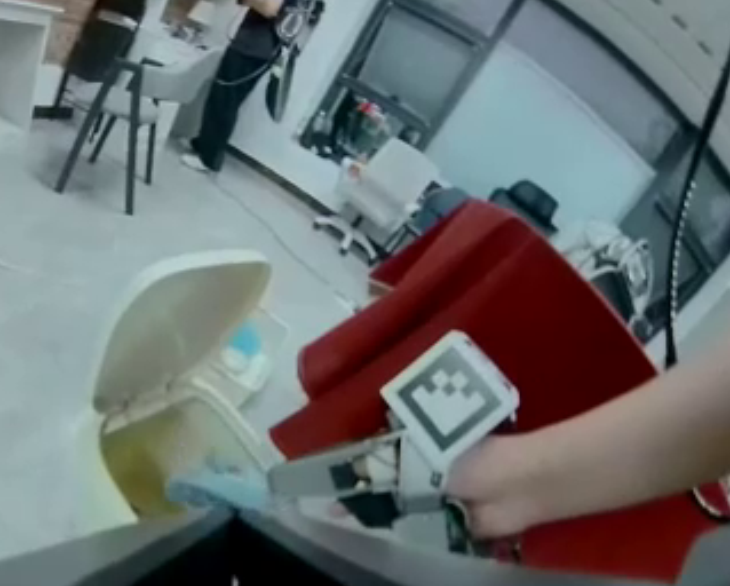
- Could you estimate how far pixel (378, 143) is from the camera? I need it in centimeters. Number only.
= 312.0
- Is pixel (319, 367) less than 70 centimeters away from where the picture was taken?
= Yep.
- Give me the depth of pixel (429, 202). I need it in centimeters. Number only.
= 281.9
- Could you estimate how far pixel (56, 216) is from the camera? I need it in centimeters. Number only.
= 97.4
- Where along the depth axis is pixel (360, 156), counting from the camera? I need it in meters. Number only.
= 3.131
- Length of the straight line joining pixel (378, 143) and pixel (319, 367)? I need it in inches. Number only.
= 121.7
